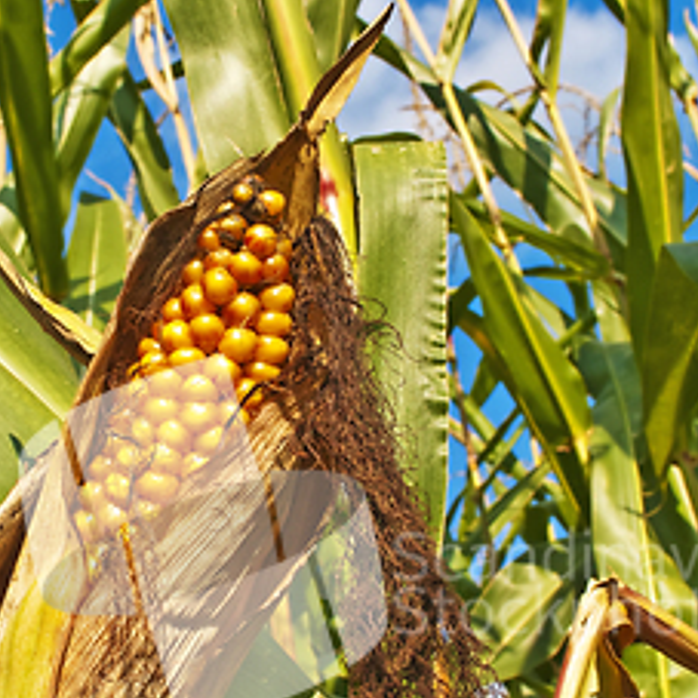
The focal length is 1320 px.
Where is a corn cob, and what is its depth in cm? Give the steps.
Pixel: (198, 364)
Endpoints: (96, 542), (284, 198)
Apparent size = sqrt((284 - 96)^2 + (542 - 198)^2) = 392 px
True size: about 8.5 cm
Depth = focal length * true size / apparent size = 1320 * 8.5 / 392 = 28.6 cm
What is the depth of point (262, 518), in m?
0.287
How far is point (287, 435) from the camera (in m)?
0.289
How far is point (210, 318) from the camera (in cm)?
28.6
